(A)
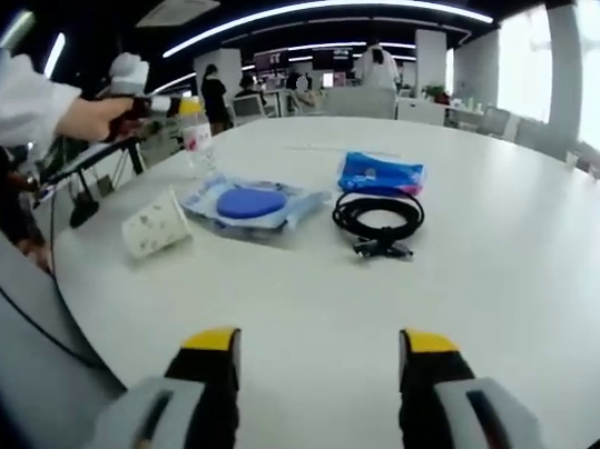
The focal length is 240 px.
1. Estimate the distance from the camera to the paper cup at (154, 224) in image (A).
roughly 23.3 cm
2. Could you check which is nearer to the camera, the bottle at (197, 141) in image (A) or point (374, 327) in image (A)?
point (374, 327) in image (A)
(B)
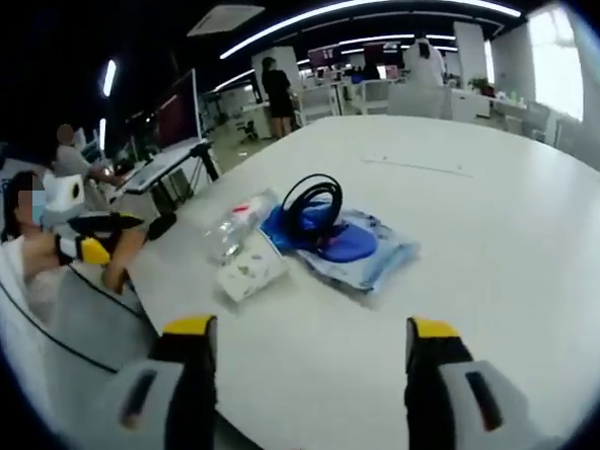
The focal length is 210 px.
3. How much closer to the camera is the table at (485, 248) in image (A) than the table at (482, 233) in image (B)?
3.3 cm
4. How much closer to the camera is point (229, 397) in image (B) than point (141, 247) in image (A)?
6.9 cm
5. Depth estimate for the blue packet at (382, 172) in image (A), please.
roughly 35.6 cm
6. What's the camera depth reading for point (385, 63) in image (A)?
roughly 200.5 cm
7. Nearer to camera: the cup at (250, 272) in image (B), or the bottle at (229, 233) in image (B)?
the cup
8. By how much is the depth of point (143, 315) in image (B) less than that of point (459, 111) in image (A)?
220.4 cm
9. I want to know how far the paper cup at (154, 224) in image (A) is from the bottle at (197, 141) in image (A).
roughly 25.8 cm
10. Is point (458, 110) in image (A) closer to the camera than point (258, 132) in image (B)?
yep
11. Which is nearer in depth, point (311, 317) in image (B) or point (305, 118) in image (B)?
point (311, 317) in image (B)
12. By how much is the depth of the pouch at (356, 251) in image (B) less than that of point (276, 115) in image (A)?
305.1 cm
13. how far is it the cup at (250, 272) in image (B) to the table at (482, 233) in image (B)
roughly 34.5 cm
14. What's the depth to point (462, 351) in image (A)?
roughly 12.2 cm
